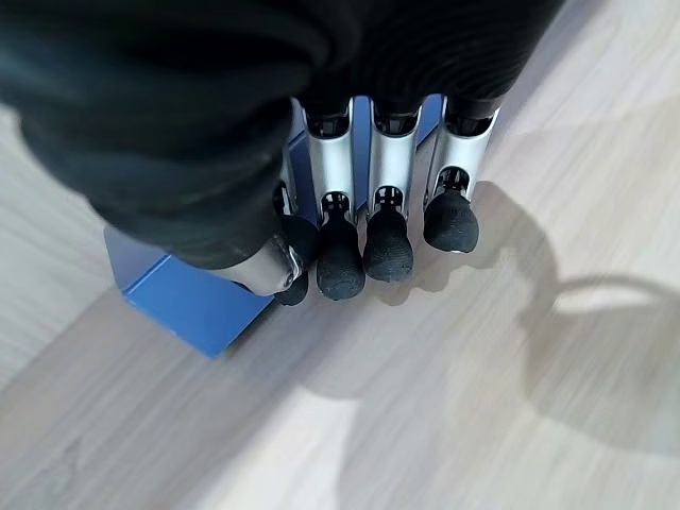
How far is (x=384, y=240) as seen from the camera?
0.12 meters

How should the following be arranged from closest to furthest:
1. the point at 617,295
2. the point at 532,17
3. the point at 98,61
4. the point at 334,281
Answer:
the point at 98,61, the point at 532,17, the point at 334,281, the point at 617,295

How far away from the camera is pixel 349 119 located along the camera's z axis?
4.37 inches

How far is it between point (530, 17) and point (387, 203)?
0.07m

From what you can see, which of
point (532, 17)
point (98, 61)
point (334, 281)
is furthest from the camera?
point (334, 281)

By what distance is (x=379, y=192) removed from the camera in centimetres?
13.3

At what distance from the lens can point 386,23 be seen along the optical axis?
66 millimetres

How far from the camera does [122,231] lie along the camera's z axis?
0.210ft

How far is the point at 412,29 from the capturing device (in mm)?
67

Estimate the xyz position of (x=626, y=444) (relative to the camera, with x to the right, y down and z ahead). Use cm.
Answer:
(10.2, 5.9, 11.1)

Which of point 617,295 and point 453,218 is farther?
point 617,295

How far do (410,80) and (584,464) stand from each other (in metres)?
0.13

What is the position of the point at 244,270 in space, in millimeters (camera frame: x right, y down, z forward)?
(-21, 0, 89)

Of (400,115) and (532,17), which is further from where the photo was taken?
(400,115)

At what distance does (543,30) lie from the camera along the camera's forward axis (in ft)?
0.24

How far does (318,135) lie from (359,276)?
0.164ft

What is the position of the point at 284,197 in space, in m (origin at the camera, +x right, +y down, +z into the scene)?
(-0.015, -0.028, 0.126)

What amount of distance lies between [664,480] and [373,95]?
0.15 m

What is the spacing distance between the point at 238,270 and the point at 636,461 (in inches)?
5.55

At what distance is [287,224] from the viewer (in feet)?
0.40

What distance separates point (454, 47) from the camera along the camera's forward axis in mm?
70

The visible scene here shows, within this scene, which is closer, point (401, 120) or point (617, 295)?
point (401, 120)
